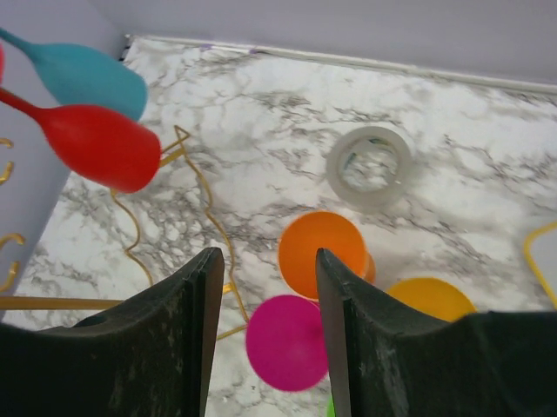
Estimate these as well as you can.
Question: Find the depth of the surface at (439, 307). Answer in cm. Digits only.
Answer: 28.4

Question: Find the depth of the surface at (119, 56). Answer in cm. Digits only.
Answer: 75.5

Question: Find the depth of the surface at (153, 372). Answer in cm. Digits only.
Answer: 7.0

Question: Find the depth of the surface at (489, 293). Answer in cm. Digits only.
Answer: 40.2

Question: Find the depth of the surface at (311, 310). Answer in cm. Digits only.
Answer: 30.4

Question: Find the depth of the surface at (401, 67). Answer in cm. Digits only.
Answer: 50.7

